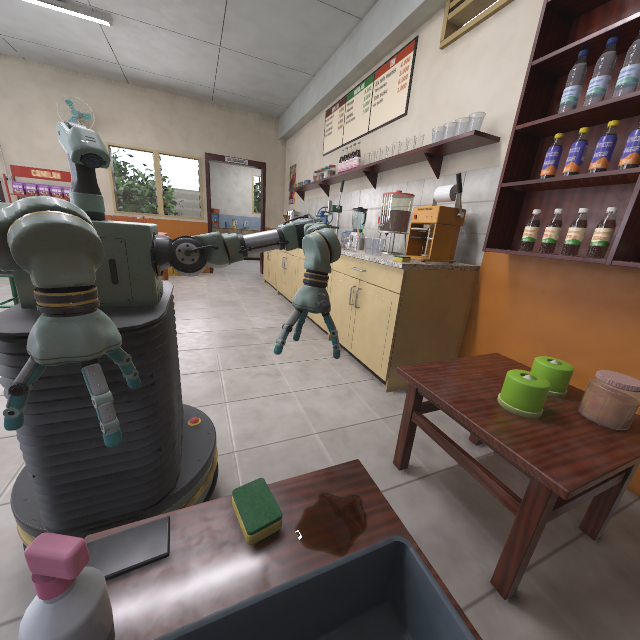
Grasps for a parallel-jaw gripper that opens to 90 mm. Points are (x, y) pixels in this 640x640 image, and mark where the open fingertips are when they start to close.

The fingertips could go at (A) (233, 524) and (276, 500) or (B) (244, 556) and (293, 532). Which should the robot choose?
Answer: A

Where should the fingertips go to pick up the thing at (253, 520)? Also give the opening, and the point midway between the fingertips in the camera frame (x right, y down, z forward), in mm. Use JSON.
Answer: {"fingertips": [[232, 524], [277, 501]], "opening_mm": 88, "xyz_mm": [-118, 357, 520]}

